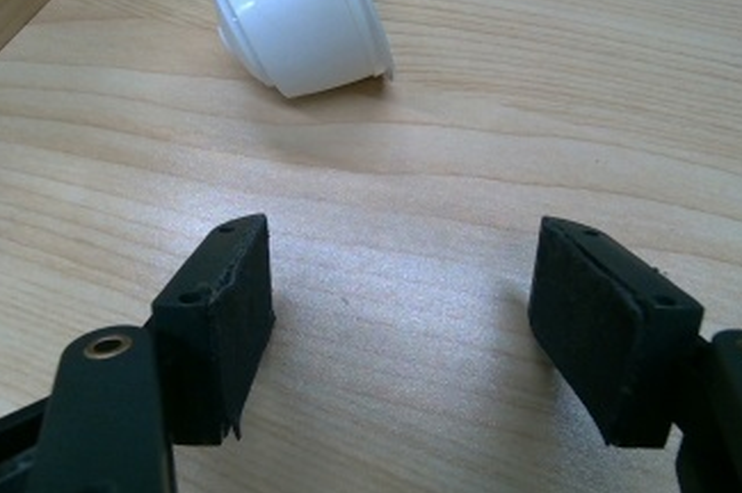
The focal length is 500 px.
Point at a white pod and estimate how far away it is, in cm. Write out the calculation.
Pixel: (300, 21)
Endpoints: (220, 30), (384, 30)
Span in pixels = 384 − 220 = 164 px
True span ≈ 4.1 cm
Distance = focal length × true span ÷ span in pixels = 500 × 4.1 ÷ 164 = 12.5 cm
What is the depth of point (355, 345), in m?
0.105
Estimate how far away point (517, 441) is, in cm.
9.6
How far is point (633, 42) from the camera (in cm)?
15.2
